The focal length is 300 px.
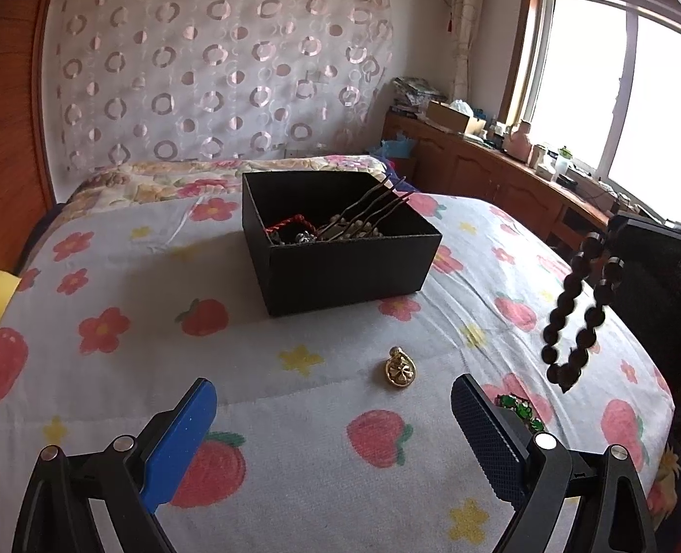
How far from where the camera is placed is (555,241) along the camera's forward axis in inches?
43.81

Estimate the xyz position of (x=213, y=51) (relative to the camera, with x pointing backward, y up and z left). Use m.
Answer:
(-1.343, 1.392, 0.756)

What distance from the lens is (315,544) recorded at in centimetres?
9.3

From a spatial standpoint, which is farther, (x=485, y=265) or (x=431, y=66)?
(x=431, y=66)

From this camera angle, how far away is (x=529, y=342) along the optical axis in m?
0.218

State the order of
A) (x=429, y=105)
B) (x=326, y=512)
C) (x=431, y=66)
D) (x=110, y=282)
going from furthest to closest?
(x=431, y=66)
(x=429, y=105)
(x=110, y=282)
(x=326, y=512)

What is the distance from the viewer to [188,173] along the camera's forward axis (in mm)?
1077

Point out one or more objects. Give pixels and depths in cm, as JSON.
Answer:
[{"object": "black jewelry box", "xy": [340, 246], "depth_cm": 18.2}, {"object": "wooden cabinet", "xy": [507, 182], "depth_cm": 130.6}, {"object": "gold pendant", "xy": [400, 370], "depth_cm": 17.4}]

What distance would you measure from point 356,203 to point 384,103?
2.132m

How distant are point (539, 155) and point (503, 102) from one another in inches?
22.76

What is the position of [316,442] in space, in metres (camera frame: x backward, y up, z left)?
(-0.135, -0.083, 0.012)

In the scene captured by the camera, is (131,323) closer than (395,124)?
Yes

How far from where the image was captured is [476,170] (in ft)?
4.844

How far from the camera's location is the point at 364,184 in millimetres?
294

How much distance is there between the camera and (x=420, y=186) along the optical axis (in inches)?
74.83

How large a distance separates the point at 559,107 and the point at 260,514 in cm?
221.2

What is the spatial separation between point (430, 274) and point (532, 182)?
130.2cm

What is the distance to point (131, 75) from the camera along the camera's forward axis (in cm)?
119.2
